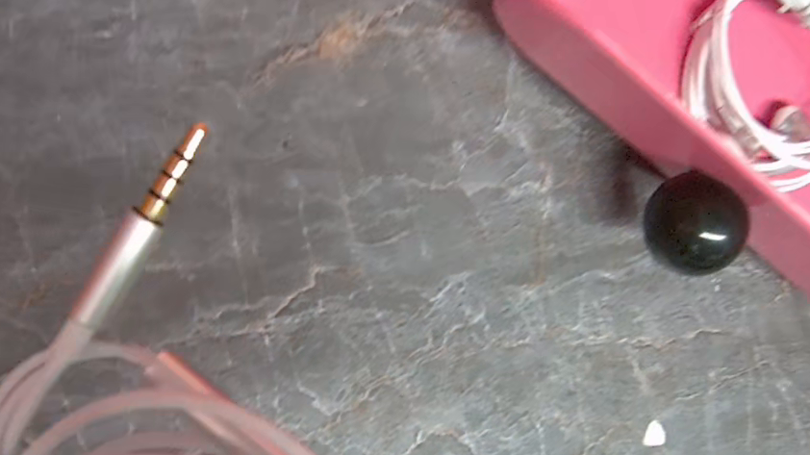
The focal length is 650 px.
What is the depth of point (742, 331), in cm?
24.8
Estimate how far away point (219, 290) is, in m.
0.196
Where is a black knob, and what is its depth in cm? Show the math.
Position in the image: (697, 221)
Edge pixels: (649, 201), (742, 248)
Size in pixels = sqrt((742 - 649)^2 + (248 - 201)^2) = 104 px
True size: about 3.0 cm
Depth = focal length * true size / size in pixels = 650 * 3.0 / 104 = 18.8 cm
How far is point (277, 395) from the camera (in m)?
0.197
